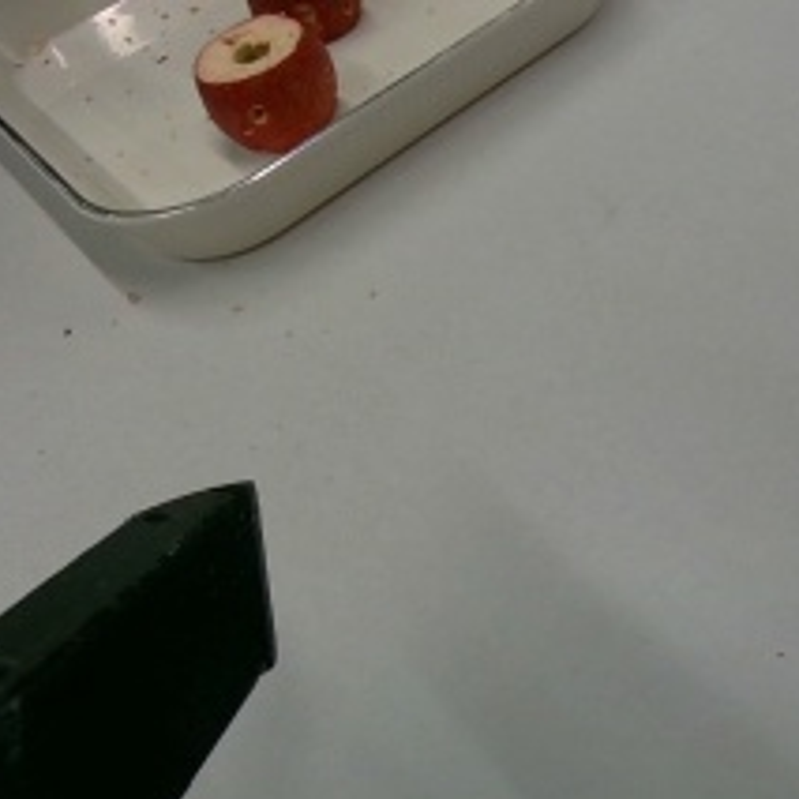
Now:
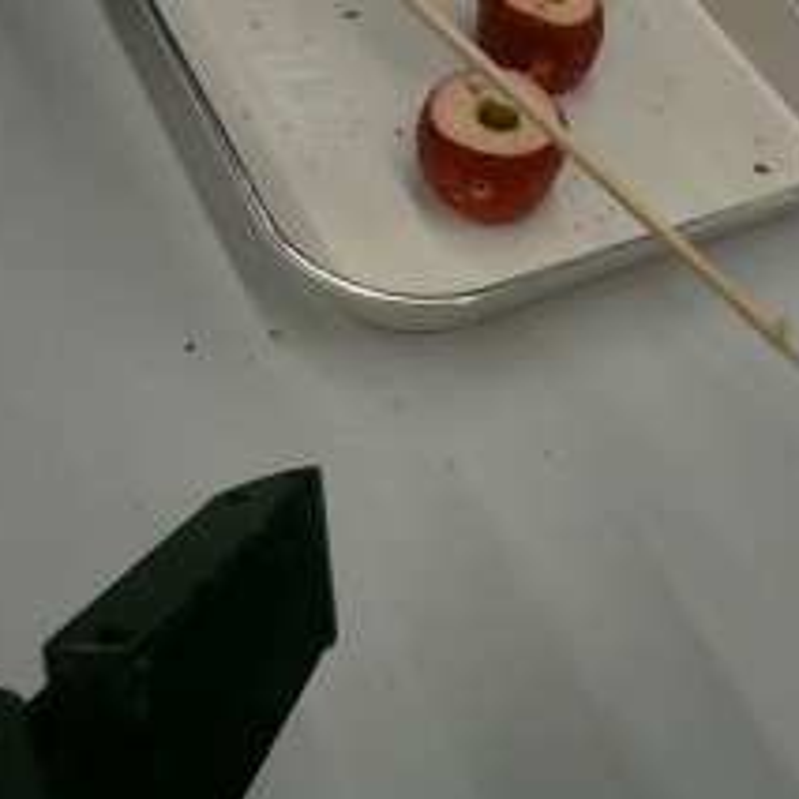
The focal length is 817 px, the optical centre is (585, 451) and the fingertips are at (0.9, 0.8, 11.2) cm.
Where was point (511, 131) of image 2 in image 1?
[263, 56]
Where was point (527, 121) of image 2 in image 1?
[275, 43]
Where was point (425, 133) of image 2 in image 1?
[202, 93]
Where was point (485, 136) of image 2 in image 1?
[242, 69]
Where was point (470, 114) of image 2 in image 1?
[229, 60]
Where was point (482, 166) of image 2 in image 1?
[247, 93]
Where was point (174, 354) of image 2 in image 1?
[54, 341]
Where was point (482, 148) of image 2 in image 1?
[240, 77]
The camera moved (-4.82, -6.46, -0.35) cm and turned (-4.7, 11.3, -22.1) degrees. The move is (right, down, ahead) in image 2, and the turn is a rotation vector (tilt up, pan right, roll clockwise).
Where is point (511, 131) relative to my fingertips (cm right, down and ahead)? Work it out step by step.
Match in image 1: (263, 56)
Lens distortion: small
With the camera's turn undone = (263, 56) rotated by (4.7, -11.3, 22.1) degrees = (260, -209)
Disparity in y = -209 − 131 = -340 px
Pixels from centre = -209 − 451 = -660 px
Depth = (focal length × move down − pixels from centre × move ahead) / disparity = (817 × (-6.46) − (-660) × (-0.35)) / (-340) = (-5277.82 − 231) / (-340) = -5508.82 / (-340) = 16.2 cm
Right of the camera = (x − centre x) × depth / focal length = (511 − 585) × 16.2 / 817 = -1.5 cm
Down from the camera = (y − centre y) × depth / focal length = (131 − 451) × 16.2 / 817 = -6.3 cm
From the fingertips = (right, down, depth) − fingertips = (-1.5, -6.3, 16.2) − (0.9, 0.8, 11.2) = (-2.4, -7.1, 5.0) cm
If I closed now, would that point be between the fingertips? no
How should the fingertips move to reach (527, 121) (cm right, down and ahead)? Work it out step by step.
Match in image 1: (275, 43)
Lens distortion: small
With the camera's turn undone = (275, 43) rotated by (4.7, -11.3, 22.1) degrees = (279, -216)
Disparity in y = -216 − 121 = -337 px
Pixels from centre = -216 − 451 = -667 px
Depth = (focal length × move down − pixels from centre × move ahead) / disparity = (817 × (-6.46) − (-667) × (-0.35)) / (-337) = (-5277.82 − 233.45) / (-337) = -5511.27 / (-337) = 16.4 cm
Right of the camera = (x − centre x) × depth / focal length = (527 − 585) × 16.4 / 817 = -1.2 cm
Down from the camera = (y − centre y) × depth / focal length = (121 − 451) × 16.4 / 817 = -6.6 cm
From the fingertips = (right, down, depth) − fingertips = (-1.2, -6.6, 16.4) − (0.9, 0.8, 11.2) = (-2.1, -7.4, 5.2) cm
If I closed now, would that point be between the fingertips? no
